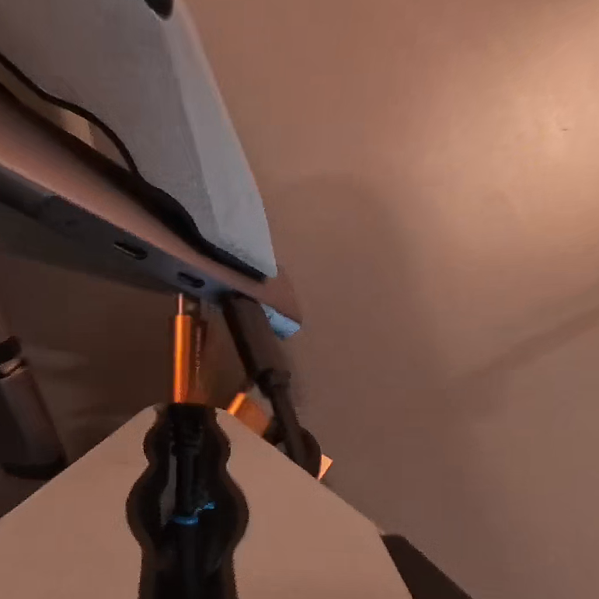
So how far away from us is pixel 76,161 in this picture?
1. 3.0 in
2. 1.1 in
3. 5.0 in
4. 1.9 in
3.
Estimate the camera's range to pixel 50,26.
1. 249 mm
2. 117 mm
2.
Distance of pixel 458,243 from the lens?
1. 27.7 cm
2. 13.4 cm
1.
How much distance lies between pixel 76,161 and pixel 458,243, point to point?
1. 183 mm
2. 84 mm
1.
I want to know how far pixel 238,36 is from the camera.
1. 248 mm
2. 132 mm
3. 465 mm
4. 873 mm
1.
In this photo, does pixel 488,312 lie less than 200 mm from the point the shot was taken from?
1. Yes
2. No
2.
